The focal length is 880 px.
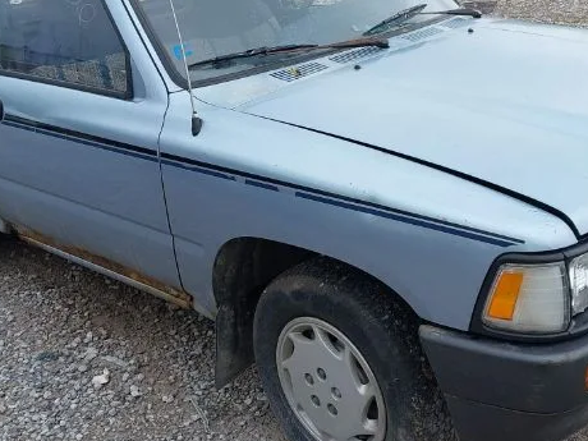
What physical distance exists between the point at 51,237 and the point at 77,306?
0.65 metres

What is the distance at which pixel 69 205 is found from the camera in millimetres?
3573

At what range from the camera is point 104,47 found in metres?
3.32

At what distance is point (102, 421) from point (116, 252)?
67 centimetres

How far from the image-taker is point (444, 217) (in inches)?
90.5

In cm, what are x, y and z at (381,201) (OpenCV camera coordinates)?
(24, -5, 241)

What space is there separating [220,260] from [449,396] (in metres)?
0.95

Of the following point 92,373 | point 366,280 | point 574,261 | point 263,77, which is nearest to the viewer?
point 574,261

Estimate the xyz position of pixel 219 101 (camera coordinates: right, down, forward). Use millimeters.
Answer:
(-256, -407, 2983)

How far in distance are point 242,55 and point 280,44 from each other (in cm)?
18

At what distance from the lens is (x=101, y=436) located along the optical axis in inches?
134

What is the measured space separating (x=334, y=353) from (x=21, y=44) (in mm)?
1997

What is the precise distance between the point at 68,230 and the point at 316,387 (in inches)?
55.1

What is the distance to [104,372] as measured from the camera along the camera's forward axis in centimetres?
382

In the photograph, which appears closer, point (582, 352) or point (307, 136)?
point (582, 352)

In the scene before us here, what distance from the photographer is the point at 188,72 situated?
313 centimetres

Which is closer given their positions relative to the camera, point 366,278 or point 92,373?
point 366,278

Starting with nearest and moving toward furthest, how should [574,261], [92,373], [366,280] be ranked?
[574,261] → [366,280] → [92,373]

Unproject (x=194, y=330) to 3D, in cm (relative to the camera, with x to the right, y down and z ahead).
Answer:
(-46, 51, 407)

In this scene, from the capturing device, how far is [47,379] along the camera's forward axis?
3831 millimetres

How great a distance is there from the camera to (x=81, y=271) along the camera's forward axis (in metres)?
4.80

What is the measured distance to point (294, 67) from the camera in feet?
10.5

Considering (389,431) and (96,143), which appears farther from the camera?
(96,143)
